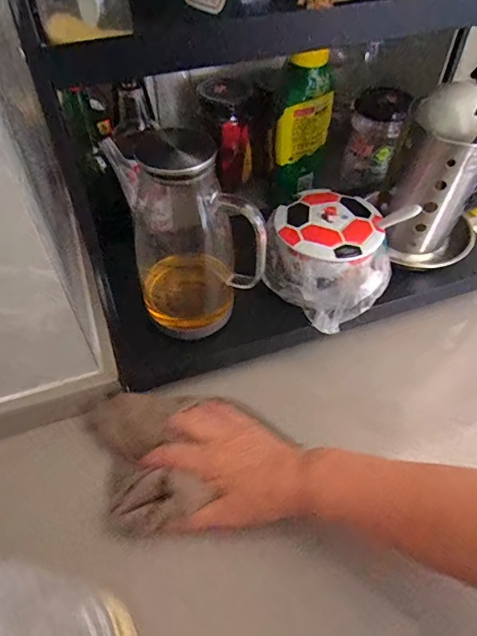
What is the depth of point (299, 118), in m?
0.633
